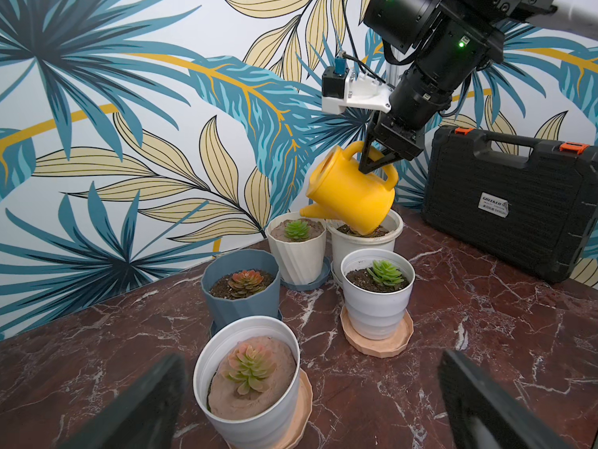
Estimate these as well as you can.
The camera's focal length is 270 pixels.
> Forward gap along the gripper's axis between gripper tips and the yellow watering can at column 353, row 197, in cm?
31.6 cm
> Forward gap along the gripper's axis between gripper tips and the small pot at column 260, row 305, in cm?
26.1 cm
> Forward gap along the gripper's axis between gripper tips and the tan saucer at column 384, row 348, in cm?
25.5 cm
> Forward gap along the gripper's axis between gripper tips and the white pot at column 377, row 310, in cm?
26.1 cm
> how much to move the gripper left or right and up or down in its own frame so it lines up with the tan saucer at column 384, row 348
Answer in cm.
12.9 cm to the right / 32.7 cm down
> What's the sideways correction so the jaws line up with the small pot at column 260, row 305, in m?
0.083 m to the left
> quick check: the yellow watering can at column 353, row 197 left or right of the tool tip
right
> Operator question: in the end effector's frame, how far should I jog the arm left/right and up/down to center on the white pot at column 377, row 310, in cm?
10.7 cm to the right / 24.7 cm down
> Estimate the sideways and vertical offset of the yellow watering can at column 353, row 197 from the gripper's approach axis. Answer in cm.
6.4 cm to the right / 8.2 cm down
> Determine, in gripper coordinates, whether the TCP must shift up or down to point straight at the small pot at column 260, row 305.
down
